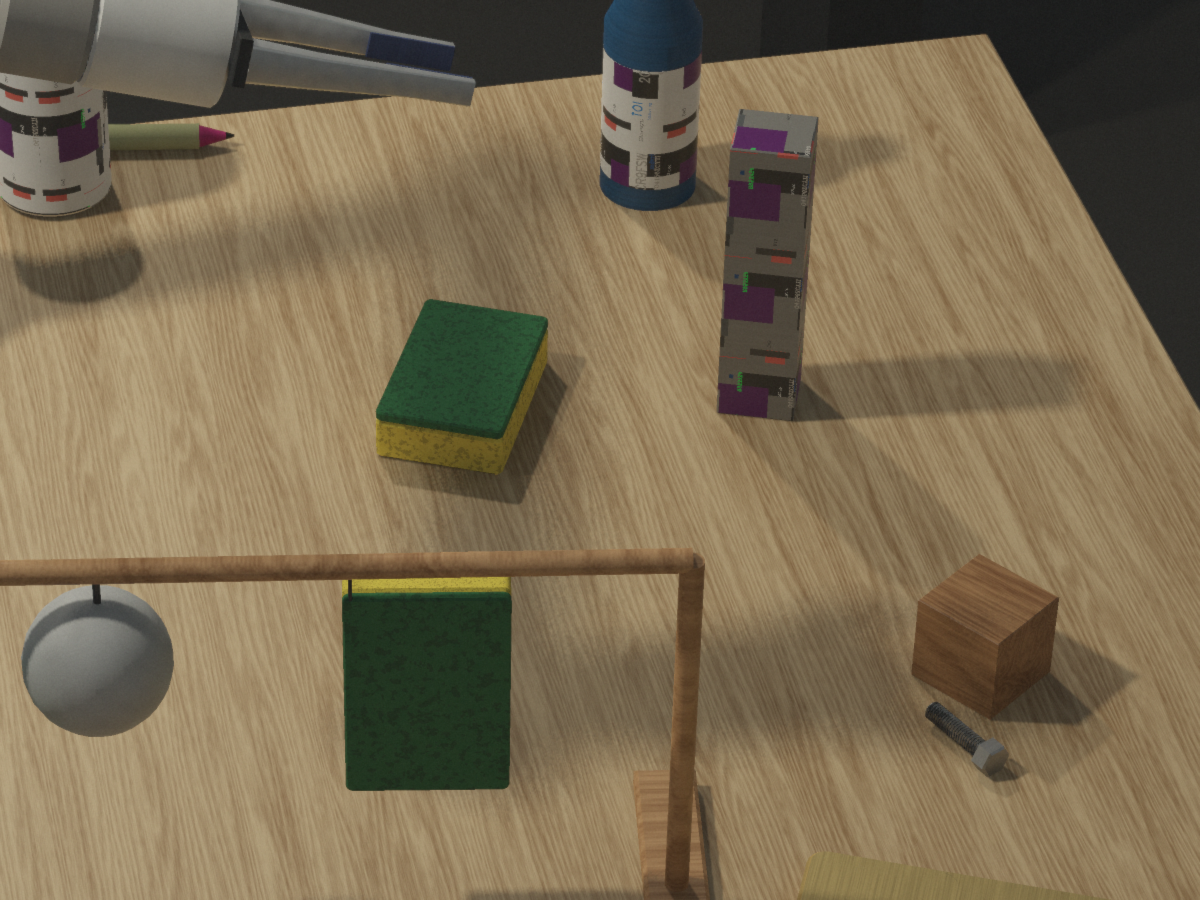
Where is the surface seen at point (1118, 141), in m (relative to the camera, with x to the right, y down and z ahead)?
(0.505, -0.300, 3.895)

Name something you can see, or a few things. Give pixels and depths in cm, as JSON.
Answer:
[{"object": "bolt", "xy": [974, 744], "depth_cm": 195.0}, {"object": "box", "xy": [766, 263], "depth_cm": 210.6}]

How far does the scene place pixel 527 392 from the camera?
7.083 feet

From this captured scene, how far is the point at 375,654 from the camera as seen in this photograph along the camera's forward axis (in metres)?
1.769

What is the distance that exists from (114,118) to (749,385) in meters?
1.837

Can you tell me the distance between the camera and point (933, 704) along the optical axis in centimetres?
197.2

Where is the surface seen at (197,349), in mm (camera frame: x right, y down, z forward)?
(-222, -55, 2207)

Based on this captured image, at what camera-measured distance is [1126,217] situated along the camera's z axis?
3793mm

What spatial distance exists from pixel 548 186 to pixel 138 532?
15.24 inches

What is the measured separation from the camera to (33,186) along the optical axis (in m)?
2.285

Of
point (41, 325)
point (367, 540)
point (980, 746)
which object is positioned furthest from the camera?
point (41, 325)

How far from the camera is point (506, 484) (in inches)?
83.44

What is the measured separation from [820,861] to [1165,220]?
6.560 feet

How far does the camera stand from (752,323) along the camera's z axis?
2.131 metres

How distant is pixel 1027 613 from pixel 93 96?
0.643 metres

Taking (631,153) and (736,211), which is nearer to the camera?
(736,211)

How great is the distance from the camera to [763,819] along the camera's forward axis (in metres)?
1.921

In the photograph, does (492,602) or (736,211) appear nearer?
(492,602)
